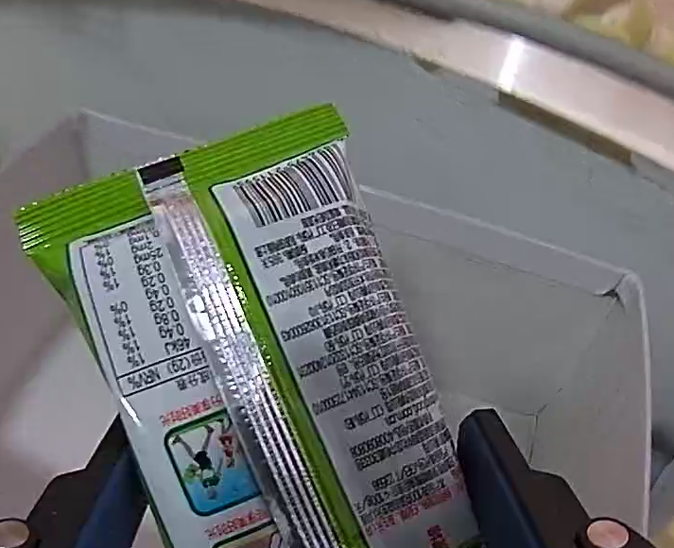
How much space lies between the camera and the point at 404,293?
0.898 feet

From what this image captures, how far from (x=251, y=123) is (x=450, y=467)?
0.366 m

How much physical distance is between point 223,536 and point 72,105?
54.7 cm

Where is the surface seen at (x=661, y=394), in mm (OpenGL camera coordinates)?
(234, -86, -366)

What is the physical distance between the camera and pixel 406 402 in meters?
0.105

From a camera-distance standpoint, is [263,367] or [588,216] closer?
[263,367]

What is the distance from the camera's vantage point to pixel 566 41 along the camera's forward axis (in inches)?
10.51

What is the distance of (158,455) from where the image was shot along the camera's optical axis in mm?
95

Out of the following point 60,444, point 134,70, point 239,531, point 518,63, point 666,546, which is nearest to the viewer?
point 239,531

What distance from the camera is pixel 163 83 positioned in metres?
0.448

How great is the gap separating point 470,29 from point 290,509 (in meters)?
0.356

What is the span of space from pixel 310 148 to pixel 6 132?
26.33 inches

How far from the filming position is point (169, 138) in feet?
0.851

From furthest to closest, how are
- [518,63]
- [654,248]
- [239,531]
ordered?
[518,63] > [654,248] > [239,531]

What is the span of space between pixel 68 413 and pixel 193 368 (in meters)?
0.195

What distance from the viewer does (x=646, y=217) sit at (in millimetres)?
310

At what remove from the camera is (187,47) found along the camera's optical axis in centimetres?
41.5

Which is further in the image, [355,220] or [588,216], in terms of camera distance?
[588,216]

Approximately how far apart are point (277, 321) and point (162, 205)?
33mm

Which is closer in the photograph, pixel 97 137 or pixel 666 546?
pixel 666 546

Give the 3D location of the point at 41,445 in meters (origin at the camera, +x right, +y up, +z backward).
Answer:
(-0.141, -0.083, -0.246)

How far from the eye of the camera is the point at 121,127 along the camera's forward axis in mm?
266

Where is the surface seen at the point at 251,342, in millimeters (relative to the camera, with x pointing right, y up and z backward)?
(-15, -12, -103)
